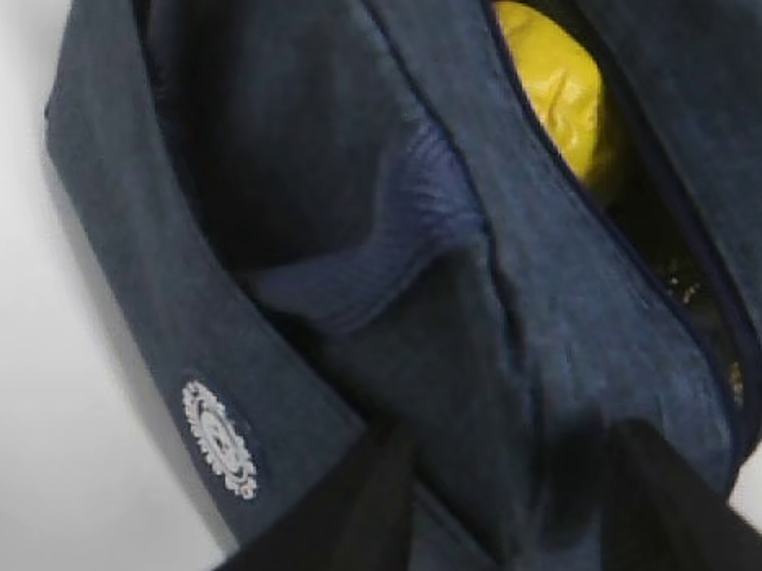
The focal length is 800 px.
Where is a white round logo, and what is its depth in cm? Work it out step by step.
Pixel: (221, 439)
Edges: (186, 384), (252, 498)
Span in pixels = sqrt((252 - 186)^2 + (498 - 384)^2) = 132 px
True span: about 3.5 cm
Distance = focal length * true span / span in pixels = 800 * 3.5 / 132 = 21.2 cm
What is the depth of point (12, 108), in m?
0.325
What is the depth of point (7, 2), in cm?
35.3
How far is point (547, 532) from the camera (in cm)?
12.3
